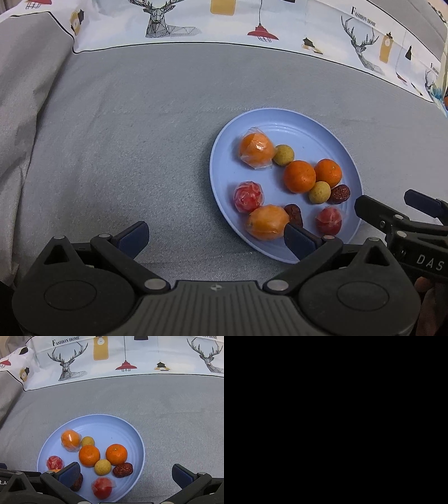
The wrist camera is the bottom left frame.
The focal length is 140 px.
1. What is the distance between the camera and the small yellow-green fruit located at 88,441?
around 25.9 cm
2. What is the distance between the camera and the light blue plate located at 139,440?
around 25.1 cm
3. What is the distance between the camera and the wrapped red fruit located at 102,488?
around 19.5 cm
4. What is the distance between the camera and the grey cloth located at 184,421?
around 30.0 cm
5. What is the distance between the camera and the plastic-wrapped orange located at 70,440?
around 25.5 cm
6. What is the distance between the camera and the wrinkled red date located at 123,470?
around 21.9 cm
